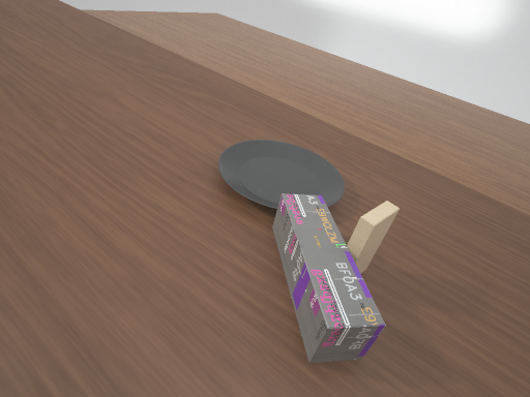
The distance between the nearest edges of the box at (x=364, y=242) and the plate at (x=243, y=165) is 0.07 m.
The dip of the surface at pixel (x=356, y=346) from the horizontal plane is 90°.
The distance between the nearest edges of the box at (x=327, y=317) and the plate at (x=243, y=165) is 0.01 m.
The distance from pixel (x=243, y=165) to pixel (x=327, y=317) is 0.27 m.
